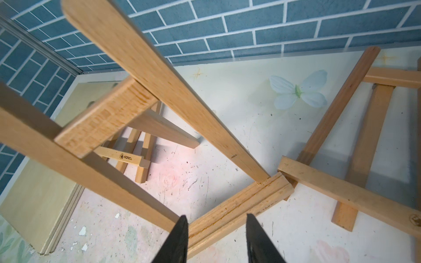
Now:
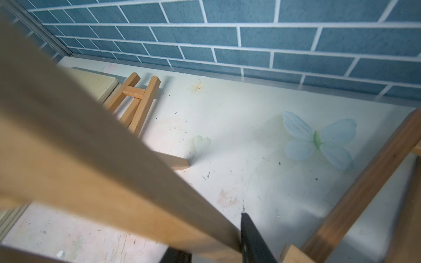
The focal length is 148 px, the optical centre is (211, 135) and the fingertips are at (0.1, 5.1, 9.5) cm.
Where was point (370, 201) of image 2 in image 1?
[336, 120]
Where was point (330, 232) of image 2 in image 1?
[310, 147]
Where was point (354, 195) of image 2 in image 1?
[325, 119]
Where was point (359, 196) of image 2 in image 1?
[328, 118]
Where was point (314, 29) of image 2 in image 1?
[281, 5]
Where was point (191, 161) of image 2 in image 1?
[200, 140]
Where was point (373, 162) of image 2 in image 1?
[337, 94]
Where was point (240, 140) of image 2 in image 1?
[238, 106]
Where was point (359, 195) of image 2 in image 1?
[328, 118]
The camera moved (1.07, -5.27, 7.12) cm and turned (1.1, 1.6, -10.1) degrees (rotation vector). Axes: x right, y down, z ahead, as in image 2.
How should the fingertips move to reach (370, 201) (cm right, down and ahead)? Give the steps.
Same point in image 1: (336, 120)
Lens distortion: small, but non-square pixels can throw off triangulation
Estimated depth ≈ 16.8 cm
Right of the camera ≈ 18.1 cm
Down from the camera ≈ 7.1 cm
Offset = (right, down, depth) − fingertips = (18.1, 7.1, 16.8) − (0.1, 5.1, 9.5) = (18.0, 2.0, 7.3) cm
Would closing now pinch that exact spot? no
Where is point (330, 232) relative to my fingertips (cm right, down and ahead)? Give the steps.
Same point in image 1: (310, 147)
Lens distortion: small, but non-square pixels can throw off triangulation
Estimated depth ≈ 16.5 cm
Right of the camera ≈ 13.3 cm
Down from the camera ≈ 10.1 cm
Offset = (right, down, depth) − fingertips = (13.3, 10.1, 16.5) − (0.1, 5.1, 9.5) = (13.2, 5.0, 7.0) cm
Would closing now pinch that exact spot? no
